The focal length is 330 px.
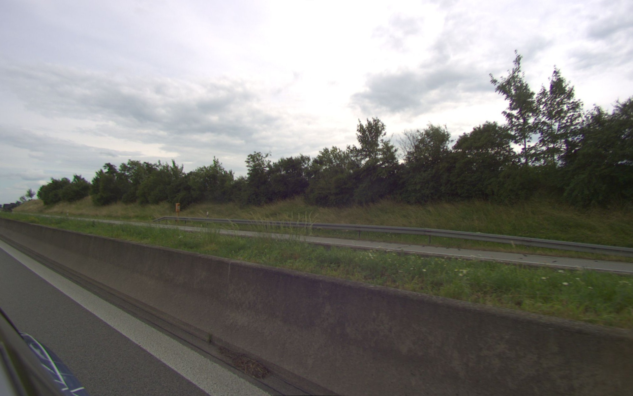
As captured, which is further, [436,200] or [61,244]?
[436,200]

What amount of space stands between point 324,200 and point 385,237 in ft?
28.6

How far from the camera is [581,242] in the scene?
575 inches

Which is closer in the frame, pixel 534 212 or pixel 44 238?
pixel 44 238

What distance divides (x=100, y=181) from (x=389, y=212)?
2362 inches

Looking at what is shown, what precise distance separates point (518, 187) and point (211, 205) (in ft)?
105

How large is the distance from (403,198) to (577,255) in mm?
12036

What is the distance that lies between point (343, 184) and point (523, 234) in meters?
12.8

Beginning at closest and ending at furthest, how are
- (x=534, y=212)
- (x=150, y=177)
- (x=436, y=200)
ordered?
(x=534, y=212), (x=436, y=200), (x=150, y=177)

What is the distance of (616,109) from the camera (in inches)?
643

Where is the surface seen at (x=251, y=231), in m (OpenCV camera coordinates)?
(-4.38, 2.46, 23.75)

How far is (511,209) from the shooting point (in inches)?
722

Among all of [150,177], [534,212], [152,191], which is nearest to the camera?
[534,212]

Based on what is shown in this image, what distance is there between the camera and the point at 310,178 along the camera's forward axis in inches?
1211

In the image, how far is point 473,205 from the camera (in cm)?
2021

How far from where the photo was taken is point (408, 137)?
82.1 feet

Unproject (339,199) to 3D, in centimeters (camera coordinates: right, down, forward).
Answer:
(221, 17, 2596)

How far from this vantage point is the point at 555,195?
727 inches

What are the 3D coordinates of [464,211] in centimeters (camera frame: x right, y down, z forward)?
(914, 86, 1966)

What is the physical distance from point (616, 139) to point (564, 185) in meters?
3.93

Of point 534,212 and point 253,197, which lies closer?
point 534,212

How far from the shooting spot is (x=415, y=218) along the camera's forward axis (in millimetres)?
20712

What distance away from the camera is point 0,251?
10928 mm
